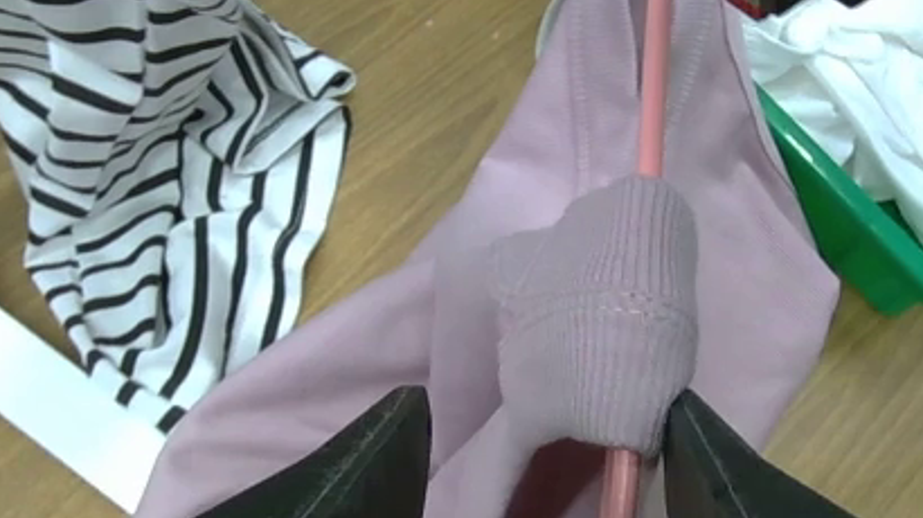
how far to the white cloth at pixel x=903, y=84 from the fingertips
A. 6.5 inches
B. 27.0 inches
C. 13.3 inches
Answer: C
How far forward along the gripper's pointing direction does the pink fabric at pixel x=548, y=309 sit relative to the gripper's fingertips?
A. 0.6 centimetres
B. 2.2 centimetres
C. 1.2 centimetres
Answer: B
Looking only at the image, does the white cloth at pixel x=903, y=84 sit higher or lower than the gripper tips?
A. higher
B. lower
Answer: A
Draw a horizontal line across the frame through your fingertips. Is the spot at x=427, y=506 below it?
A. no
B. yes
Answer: B
